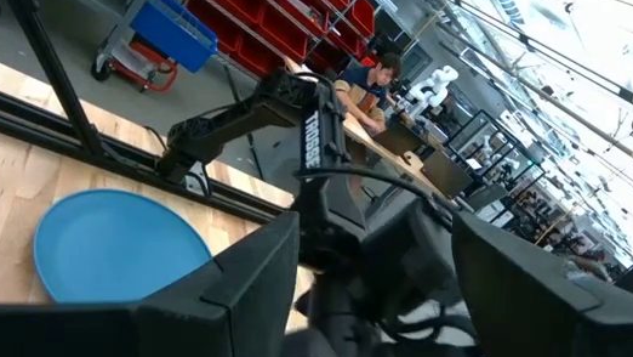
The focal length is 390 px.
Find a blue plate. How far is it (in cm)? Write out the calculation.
Position in the image: (119, 245)
Opposite edges: (33, 245), (205, 245)
Size in the image = 205 − 33 = 172 px
True size ≈ 25.5 cm
Distance from the camera = focal length × true size ÷ size in the image = 390 × 25.5 ÷ 172 = 57.8 cm
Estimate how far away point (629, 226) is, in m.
4.583
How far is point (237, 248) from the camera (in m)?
0.078
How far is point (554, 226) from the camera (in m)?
4.830
